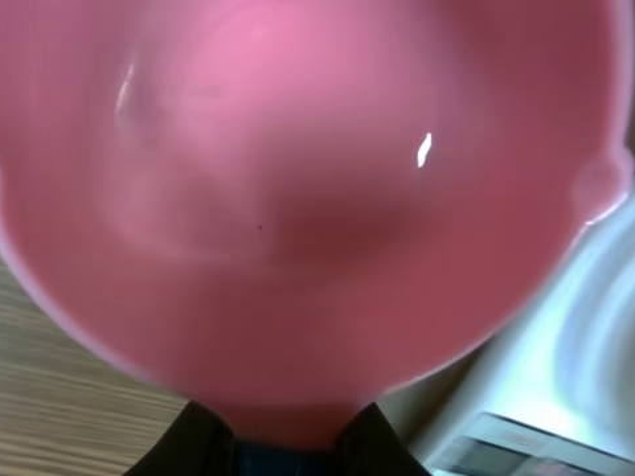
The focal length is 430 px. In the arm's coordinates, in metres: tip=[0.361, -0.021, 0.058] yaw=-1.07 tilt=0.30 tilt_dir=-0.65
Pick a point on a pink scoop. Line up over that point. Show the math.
Pink scoop: at (293, 114)
Where the gripper would land: (279, 391)
Error right in the picture ~ 0.018 m
Error up in the picture ~ 0.056 m
Picture right, in the arm's axes = (cos(yaw), sin(yaw)) = (cos(-1.07), sin(-1.07)) = (0.480, -0.877)
Picture up, in the arm's axes = (-sin(yaw), cos(yaw)) = (0.877, 0.480)
Move = error right * picture right + error up * picture up = 0.018 * (0.480, -0.877) + 0.056 * (0.877, 0.480) = (0.058, 0.011) m
New position = tip + move = (0.361, -0.021) + (0.058, 0.011) = (0.419, -0.010) m
Distance to move = sqrt(0.058**2 + 0.011**2) = 0.059 m
Lined up already (within 0.02 m)? 0.059 >= 0.02, so no
